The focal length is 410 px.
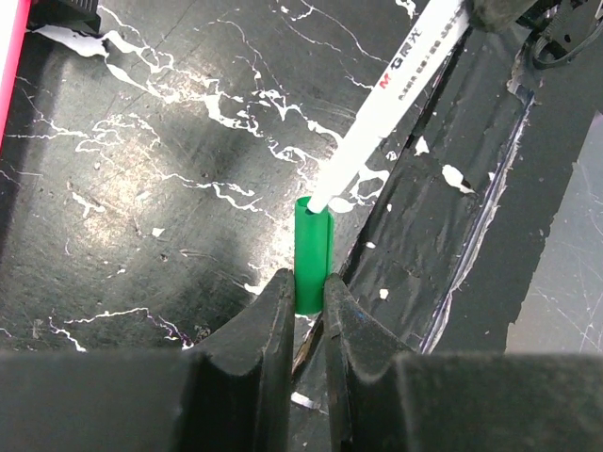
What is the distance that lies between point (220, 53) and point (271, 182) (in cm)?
7.6

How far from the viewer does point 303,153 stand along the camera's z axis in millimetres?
234

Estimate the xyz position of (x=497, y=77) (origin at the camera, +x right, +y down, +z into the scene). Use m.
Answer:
(0.137, -0.103, 0.278)

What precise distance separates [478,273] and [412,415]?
25.0cm

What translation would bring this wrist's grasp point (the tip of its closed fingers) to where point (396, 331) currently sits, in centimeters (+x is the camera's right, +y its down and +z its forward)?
(5.5, 4.5, 9.5)

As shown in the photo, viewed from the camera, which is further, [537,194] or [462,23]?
[537,194]

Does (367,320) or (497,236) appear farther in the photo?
(497,236)

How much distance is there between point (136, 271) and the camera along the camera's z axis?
0.204 m

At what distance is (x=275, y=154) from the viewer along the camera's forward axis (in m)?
0.229

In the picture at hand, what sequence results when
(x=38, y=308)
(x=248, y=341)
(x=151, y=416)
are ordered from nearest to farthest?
(x=151, y=416)
(x=248, y=341)
(x=38, y=308)

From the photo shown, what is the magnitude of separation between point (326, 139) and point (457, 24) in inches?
6.03

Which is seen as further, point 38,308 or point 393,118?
point 38,308

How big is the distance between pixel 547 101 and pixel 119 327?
315 millimetres

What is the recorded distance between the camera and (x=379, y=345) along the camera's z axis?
0.259 feet

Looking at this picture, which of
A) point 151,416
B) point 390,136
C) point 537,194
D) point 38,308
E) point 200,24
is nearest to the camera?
point 151,416

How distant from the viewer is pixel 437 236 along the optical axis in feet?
0.841

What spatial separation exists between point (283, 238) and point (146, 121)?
0.307 ft

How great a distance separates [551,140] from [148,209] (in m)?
0.275

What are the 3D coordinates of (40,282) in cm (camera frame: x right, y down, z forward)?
(-12.2, 2.6, 19.2)

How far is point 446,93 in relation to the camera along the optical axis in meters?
0.266

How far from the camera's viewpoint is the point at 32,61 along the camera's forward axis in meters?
0.199

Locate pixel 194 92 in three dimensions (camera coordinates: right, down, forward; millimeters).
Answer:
(-57, -71, 219)

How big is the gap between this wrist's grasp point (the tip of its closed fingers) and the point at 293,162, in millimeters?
99

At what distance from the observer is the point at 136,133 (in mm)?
209

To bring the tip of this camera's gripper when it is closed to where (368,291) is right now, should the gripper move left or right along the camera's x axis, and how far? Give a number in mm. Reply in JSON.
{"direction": "right", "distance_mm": 38}

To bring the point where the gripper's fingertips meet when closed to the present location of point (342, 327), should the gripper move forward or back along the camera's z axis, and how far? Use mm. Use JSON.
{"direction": "back", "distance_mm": 60}

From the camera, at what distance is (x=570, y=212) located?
0.940 feet
